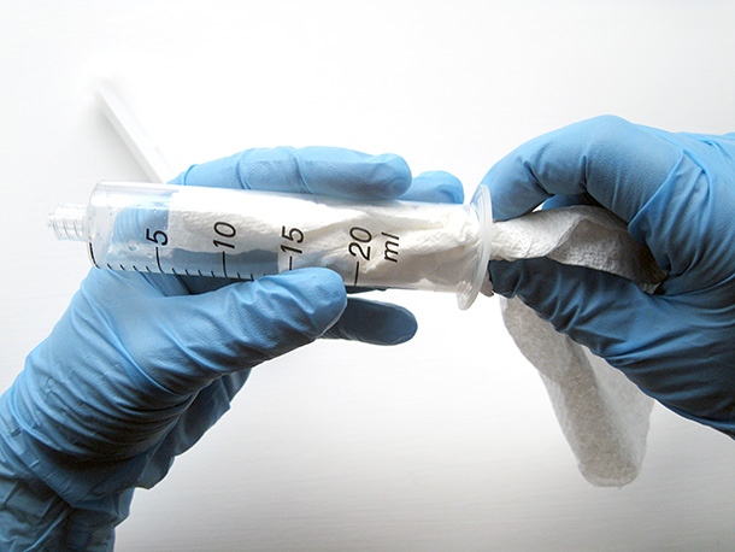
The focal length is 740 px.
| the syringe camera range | 0.176 m |
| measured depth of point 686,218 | 0.173 m |
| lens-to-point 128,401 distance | 0.187 m |
